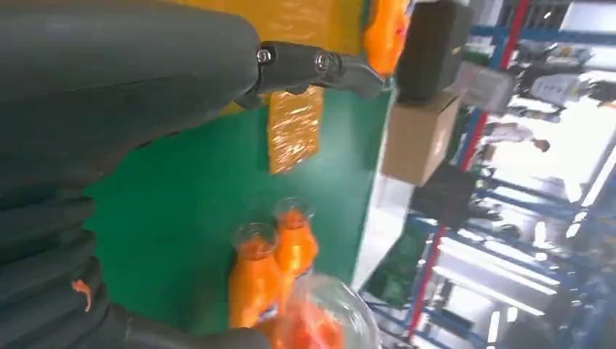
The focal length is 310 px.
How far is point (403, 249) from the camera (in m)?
2.65
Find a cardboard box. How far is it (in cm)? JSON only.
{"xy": [420, 126], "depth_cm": 76.5}
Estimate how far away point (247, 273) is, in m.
0.40
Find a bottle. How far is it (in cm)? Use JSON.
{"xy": [255, 275], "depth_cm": 40.3}
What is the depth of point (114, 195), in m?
0.27
